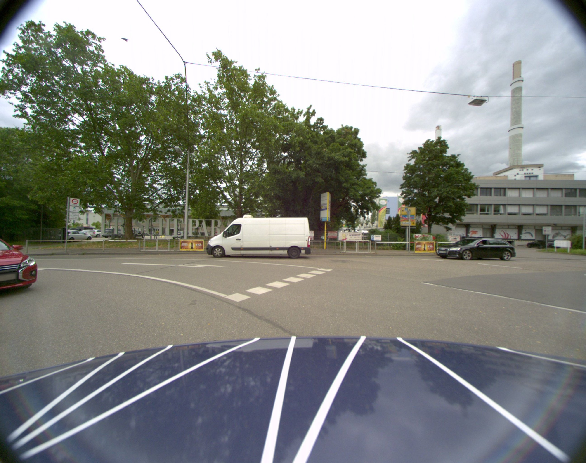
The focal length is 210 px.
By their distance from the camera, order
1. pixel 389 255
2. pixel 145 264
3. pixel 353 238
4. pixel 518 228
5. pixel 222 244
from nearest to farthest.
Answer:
pixel 145 264 → pixel 222 244 → pixel 389 255 → pixel 353 238 → pixel 518 228

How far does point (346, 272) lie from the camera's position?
818cm

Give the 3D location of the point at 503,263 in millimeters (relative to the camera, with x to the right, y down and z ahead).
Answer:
(12211, 1755, 12015)

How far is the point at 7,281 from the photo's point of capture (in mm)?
4552

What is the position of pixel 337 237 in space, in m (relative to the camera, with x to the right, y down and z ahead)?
(4.11, 0.31, 19.39)

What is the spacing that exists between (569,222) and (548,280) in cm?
5190

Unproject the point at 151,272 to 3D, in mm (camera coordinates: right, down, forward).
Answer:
(-5417, 1488, 7826)

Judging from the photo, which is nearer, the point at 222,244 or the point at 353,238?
the point at 222,244

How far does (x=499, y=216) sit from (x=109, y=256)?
5736 cm

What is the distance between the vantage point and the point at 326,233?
862 inches

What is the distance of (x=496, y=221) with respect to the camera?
3873 cm

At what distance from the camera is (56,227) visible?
1129 inches

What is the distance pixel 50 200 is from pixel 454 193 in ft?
114

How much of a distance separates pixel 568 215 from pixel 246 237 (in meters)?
61.6

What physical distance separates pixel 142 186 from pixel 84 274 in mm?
16211

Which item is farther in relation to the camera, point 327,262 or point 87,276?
point 327,262

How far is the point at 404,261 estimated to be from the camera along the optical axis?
40.5 ft

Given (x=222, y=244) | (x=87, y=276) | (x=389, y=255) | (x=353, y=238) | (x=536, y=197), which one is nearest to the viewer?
(x=87, y=276)

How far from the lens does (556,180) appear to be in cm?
3820

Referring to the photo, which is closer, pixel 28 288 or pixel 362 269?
pixel 28 288

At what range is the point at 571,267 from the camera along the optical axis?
36.3 feet

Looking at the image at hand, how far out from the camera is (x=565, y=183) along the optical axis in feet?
125

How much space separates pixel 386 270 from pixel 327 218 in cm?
972
